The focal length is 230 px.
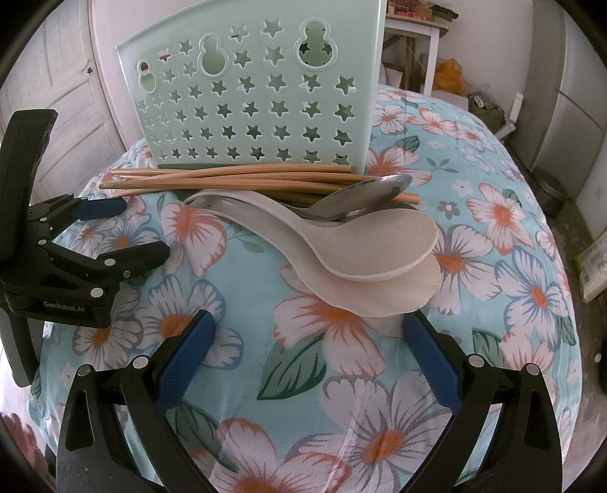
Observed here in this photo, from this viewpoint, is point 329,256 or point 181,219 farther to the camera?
point 181,219

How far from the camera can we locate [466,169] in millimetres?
154

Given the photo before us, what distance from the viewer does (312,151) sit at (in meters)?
0.126

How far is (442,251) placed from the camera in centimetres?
11.2

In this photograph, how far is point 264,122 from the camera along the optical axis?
0.116m

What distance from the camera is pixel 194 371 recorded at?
7.3cm

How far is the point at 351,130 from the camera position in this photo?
11.0cm

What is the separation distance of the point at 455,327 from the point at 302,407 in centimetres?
7.6

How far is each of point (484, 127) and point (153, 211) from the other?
384mm

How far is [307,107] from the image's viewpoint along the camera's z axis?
4.09 inches

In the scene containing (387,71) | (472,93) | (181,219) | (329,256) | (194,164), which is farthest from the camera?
(472,93)

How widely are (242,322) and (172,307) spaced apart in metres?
0.038

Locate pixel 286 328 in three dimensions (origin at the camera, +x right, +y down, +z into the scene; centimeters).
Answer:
(-0.9, 3.1, 8.9)

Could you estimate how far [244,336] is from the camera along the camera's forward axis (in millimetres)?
89

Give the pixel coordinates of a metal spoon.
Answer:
(364, 197)

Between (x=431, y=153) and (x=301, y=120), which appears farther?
(x=431, y=153)

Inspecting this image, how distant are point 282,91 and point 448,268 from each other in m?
0.125

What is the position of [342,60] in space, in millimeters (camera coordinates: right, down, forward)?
(15, -86, 80)
